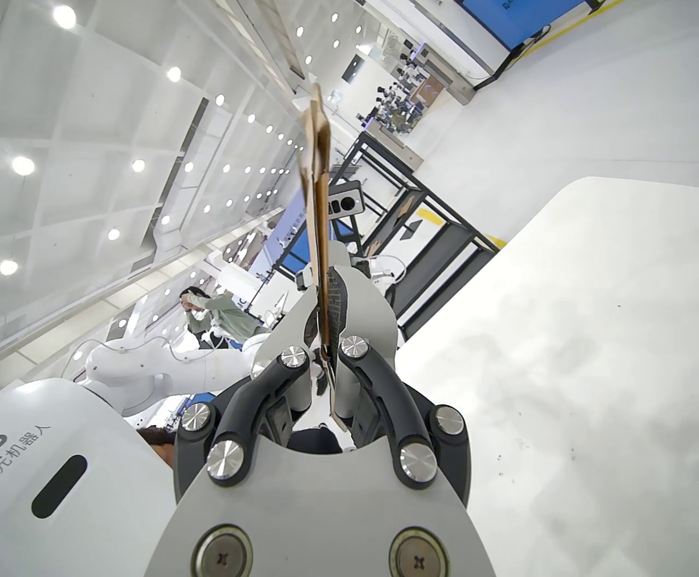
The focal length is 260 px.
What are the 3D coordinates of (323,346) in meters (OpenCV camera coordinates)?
(-0.006, 0.032, 0.129)

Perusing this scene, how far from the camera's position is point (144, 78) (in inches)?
123.80

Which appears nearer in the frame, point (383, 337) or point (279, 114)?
point (383, 337)

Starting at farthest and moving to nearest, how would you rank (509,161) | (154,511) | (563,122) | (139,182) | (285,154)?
1. (285,154)
2. (139,182)
3. (509,161)
4. (563,122)
5. (154,511)

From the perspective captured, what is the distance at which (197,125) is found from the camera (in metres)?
4.364

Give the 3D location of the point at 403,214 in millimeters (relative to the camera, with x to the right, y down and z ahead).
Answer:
(343, -326, 1291)

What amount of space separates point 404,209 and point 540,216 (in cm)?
85.3

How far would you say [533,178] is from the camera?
1.725 metres

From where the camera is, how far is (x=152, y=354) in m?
0.480

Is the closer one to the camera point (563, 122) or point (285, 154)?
point (563, 122)

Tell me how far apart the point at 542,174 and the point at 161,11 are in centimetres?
437.5

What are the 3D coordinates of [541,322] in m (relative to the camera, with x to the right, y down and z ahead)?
(0.333, 0.067, 0.396)

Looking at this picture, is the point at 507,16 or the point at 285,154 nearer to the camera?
the point at 507,16

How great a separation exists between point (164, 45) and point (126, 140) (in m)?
1.317

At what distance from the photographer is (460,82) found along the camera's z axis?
3961 mm

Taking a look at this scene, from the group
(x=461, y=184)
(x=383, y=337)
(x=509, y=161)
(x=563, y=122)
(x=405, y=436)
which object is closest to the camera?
(x=405, y=436)

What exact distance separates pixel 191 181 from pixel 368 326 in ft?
19.132

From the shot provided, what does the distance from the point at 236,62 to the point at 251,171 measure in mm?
2318

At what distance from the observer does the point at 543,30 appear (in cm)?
289.4

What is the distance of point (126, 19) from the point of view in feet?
8.368

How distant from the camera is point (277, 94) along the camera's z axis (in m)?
5.421

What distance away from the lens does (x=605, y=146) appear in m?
1.290

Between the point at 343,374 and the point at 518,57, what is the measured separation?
5.185 meters
